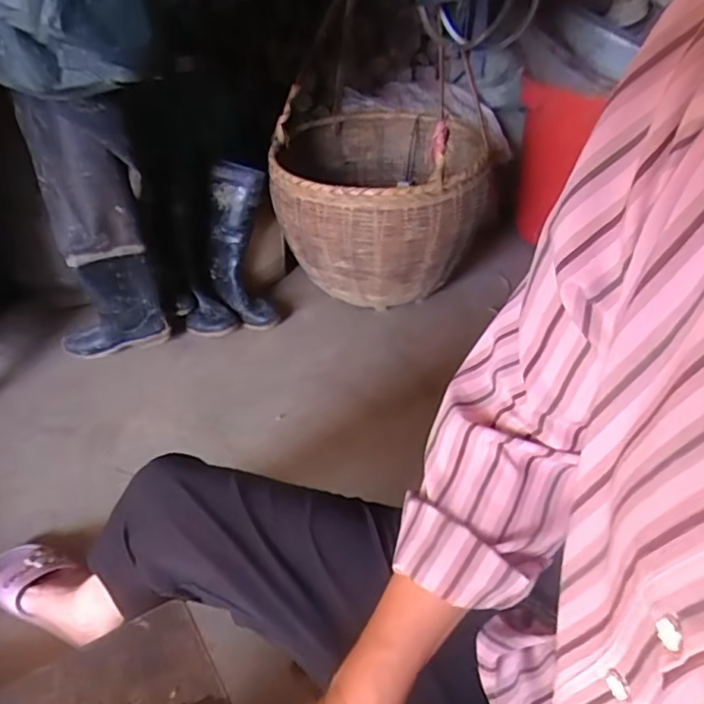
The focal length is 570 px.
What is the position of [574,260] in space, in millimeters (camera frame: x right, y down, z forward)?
(105, -43, 267)

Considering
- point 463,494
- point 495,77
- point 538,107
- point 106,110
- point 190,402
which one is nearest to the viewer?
point 463,494

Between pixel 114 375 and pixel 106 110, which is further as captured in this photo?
pixel 114 375

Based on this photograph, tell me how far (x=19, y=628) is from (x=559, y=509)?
0.878 meters

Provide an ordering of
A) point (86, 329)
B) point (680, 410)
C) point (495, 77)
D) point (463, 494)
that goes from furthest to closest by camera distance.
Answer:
1. point (495, 77)
2. point (86, 329)
3. point (463, 494)
4. point (680, 410)

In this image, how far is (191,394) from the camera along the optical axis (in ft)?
4.193

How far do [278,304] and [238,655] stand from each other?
35.37 inches

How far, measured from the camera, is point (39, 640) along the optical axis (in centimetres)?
85.7

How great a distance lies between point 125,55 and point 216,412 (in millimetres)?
702

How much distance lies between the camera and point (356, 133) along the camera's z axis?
1732 mm

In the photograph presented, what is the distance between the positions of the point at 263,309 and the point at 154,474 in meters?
0.986

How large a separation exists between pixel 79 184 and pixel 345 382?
27.20 inches

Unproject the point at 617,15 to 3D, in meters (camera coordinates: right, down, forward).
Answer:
(1.109, -1.403, 2.370)

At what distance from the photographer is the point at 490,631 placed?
39.9 cm

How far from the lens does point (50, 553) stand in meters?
0.900

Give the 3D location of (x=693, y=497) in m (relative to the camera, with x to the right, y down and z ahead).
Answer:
(0.115, 0.049, 0.192)

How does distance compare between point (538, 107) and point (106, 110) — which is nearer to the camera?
point (106, 110)

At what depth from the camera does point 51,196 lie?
47.22 inches

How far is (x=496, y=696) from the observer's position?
0.405m

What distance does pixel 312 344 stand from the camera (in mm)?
1435

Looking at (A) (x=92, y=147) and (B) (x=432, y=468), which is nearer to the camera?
(B) (x=432, y=468)

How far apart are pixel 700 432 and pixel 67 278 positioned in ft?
5.192

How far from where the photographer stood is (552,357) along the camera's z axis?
32.0cm
